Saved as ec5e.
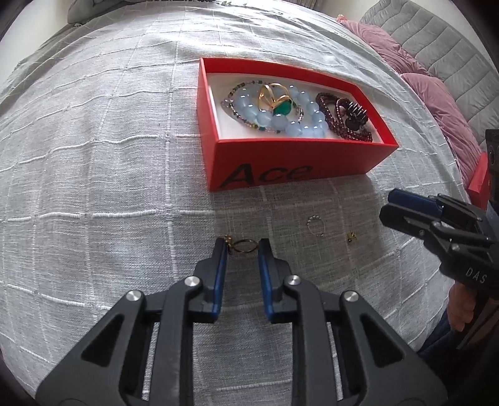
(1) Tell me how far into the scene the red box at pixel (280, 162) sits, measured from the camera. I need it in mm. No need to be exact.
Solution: around 122 mm
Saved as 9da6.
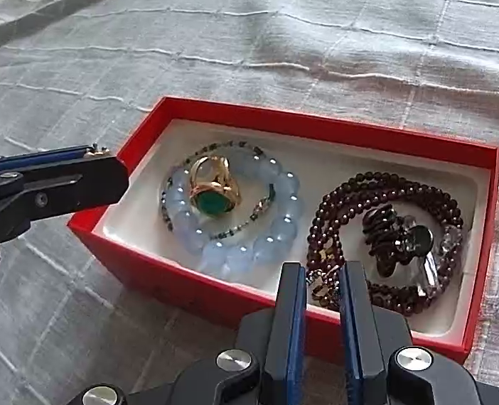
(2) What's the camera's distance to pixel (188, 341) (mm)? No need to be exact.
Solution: around 208 mm
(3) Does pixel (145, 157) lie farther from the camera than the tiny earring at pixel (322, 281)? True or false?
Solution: true
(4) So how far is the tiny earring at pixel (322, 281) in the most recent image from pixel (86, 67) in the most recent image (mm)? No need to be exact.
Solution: around 360 mm
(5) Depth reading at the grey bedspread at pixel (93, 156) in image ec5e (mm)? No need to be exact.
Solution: around 130 mm
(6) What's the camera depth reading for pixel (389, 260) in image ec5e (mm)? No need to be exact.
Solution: around 148 mm
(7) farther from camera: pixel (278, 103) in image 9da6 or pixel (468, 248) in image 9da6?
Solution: pixel (278, 103) in image 9da6
